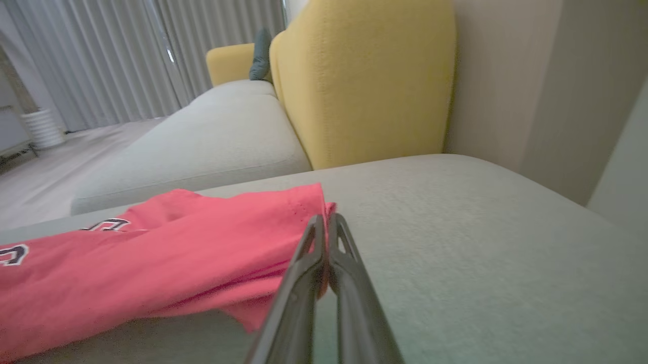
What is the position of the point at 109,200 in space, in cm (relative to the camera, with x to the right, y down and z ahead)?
(-46.1, -0.4, 52.5)

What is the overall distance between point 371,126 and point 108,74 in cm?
389.3

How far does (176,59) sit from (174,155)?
3277 mm

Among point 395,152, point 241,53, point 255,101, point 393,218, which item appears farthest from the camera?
point 241,53

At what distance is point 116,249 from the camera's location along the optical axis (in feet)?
0.54

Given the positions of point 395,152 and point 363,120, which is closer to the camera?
point 363,120

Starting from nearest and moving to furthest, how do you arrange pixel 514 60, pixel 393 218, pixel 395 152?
pixel 393 218
pixel 514 60
pixel 395 152

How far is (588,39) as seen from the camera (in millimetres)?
348

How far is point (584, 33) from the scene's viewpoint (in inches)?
13.51

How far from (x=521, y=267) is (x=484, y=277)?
3.8 cm

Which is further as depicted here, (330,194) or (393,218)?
(330,194)

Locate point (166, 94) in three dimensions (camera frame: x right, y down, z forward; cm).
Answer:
(-203.6, -139.3, 318.1)

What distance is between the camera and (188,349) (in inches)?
6.57

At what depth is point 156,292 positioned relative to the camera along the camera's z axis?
142 millimetres

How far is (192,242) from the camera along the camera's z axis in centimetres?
16.4

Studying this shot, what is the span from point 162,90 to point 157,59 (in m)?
0.36

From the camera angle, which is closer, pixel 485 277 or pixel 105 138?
pixel 485 277

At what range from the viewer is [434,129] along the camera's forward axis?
552mm

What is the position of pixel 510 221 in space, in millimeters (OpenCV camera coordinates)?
(196, 20, 260)

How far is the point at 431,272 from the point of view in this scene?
0.683 ft

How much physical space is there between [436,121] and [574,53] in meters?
0.24

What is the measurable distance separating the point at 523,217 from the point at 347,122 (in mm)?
344

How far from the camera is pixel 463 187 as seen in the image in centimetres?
32.9
